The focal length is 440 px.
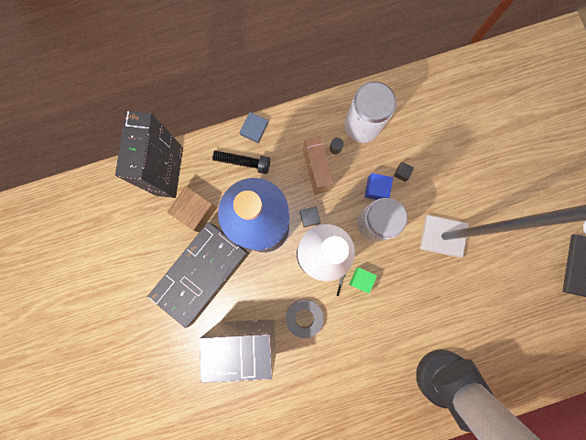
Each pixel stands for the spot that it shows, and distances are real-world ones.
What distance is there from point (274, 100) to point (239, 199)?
1.107 meters

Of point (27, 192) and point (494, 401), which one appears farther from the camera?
point (27, 192)

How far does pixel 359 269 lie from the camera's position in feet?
2.429

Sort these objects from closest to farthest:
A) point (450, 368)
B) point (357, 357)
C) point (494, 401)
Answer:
point (494, 401)
point (450, 368)
point (357, 357)

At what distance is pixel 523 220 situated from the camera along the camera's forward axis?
49.6 cm

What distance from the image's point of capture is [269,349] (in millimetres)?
599

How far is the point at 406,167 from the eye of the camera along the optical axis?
0.767 m

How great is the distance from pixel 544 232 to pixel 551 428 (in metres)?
0.333

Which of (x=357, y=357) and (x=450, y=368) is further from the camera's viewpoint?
(x=357, y=357)

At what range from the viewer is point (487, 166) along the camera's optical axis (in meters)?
0.792

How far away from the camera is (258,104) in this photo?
150.6cm

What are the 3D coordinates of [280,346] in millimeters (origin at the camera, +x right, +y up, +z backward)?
(-21, -218, -759)

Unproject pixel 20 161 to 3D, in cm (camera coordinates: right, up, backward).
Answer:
(-91.4, 19.5, -148.2)

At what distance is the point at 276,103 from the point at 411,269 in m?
0.917

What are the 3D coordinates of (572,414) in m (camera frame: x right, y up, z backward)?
(0.489, -0.340, -0.772)

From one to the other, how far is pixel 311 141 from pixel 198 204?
0.700 feet

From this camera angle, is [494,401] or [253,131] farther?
[253,131]

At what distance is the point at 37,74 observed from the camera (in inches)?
59.50

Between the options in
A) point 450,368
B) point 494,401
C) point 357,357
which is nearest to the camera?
point 494,401

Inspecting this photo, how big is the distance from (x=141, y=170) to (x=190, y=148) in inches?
7.90

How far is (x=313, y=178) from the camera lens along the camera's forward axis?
726 mm

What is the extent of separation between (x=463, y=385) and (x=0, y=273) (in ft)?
2.543

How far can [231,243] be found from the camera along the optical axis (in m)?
0.720
